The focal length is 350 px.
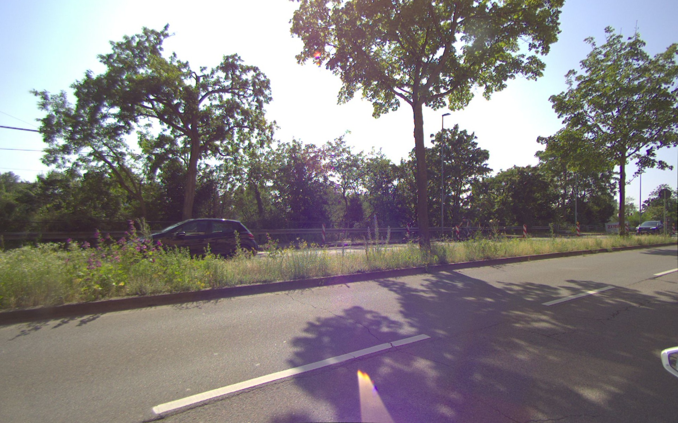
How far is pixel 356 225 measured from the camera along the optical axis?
25.5 metres

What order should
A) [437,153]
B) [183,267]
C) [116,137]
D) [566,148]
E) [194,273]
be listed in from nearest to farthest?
[183,267] < [194,273] < [116,137] < [566,148] < [437,153]

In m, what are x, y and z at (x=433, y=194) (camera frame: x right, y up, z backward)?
(8.44, 1.76, -31.78)

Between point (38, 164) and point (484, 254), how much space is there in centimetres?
2132

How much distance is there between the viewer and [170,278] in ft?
20.3

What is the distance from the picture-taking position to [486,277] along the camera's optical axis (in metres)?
8.27

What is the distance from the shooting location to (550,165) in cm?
5755

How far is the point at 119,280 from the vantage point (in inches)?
229

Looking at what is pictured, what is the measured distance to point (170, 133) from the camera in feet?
72.5

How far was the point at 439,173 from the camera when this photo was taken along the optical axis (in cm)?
3207

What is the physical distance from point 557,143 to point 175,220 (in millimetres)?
21755

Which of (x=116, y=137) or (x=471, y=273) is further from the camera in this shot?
(x=116, y=137)

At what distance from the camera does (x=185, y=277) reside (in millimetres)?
6024

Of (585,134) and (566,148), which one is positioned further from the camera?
(566,148)

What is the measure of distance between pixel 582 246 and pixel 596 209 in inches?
2404

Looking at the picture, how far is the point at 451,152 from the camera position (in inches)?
1447

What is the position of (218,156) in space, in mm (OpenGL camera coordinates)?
(-7686, 3447, -21703)

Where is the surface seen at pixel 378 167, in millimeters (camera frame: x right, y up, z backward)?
(3170, 3875, -29846)

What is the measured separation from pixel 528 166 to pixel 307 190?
28852mm

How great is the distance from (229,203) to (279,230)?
4.13m

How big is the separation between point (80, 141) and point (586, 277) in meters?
20.1

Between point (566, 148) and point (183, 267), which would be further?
point (566, 148)

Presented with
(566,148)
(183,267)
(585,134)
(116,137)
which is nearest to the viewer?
(183,267)
